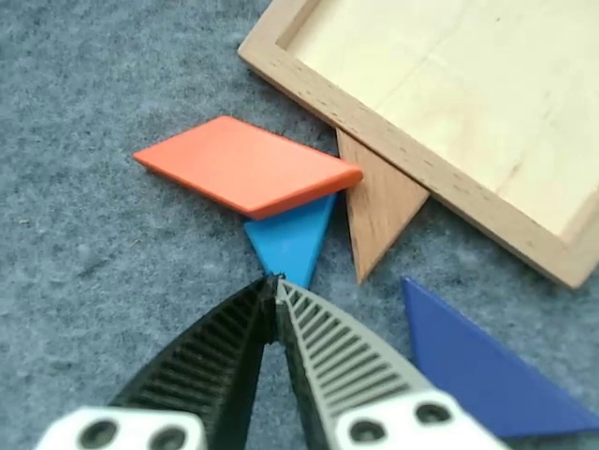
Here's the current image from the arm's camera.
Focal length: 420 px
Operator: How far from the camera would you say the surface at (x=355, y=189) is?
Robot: About 0.122m.
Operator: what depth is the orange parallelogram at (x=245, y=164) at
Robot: About 0.122m.
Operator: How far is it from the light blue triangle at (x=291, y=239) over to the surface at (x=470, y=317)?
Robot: About 0.057m.
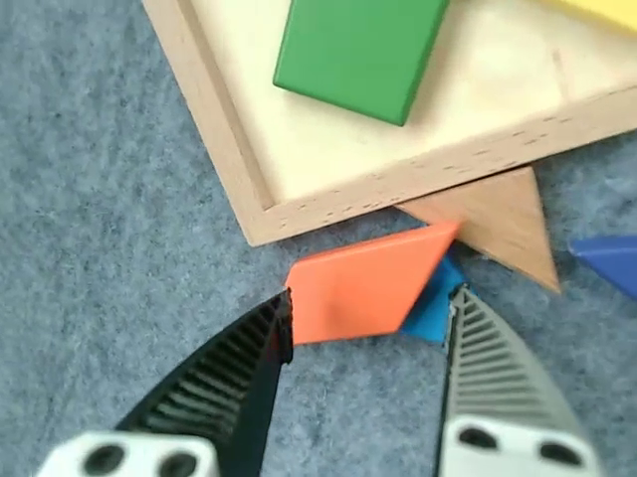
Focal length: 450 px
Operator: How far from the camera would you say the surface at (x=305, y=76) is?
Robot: About 0.111m.
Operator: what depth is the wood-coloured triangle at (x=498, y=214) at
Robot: About 0.112m.
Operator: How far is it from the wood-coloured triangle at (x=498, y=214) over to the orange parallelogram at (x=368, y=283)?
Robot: About 0.037m.
